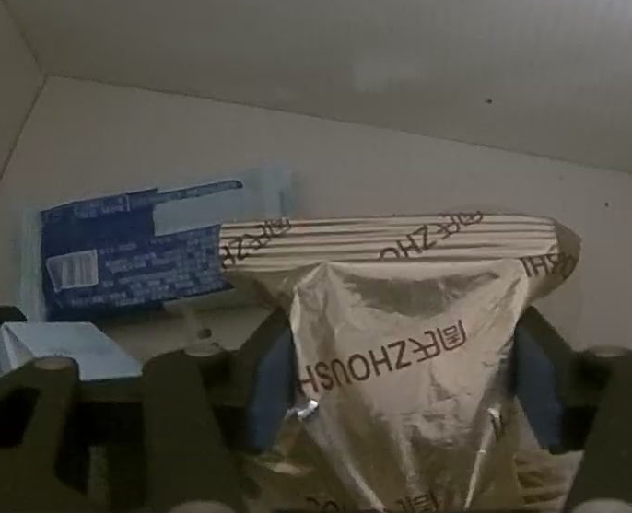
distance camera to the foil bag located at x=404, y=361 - 4.8 in
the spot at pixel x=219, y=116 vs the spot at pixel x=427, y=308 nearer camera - the spot at pixel x=427, y=308
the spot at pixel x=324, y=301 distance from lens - 5.0 in
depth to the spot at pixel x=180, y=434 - 3.0 in
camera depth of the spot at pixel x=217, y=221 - 8.3 in
